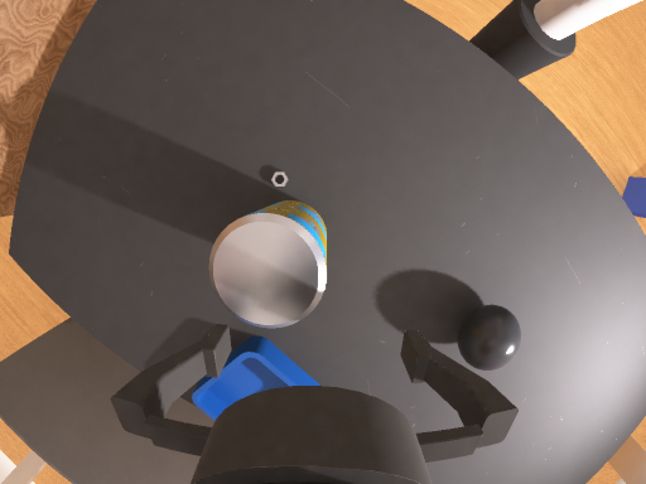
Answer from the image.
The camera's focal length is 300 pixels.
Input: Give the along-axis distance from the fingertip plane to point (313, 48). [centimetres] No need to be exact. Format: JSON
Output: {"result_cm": 13}
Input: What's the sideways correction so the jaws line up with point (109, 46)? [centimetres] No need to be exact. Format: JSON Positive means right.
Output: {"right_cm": -24}
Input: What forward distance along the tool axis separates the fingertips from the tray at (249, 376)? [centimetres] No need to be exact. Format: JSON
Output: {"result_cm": 12}
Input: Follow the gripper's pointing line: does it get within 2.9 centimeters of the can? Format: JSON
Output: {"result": false}
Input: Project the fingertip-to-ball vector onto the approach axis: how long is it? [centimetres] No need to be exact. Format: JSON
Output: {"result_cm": 6}
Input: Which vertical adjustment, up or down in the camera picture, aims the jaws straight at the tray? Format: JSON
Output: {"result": "down"}
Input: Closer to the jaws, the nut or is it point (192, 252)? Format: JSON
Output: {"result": "nut"}
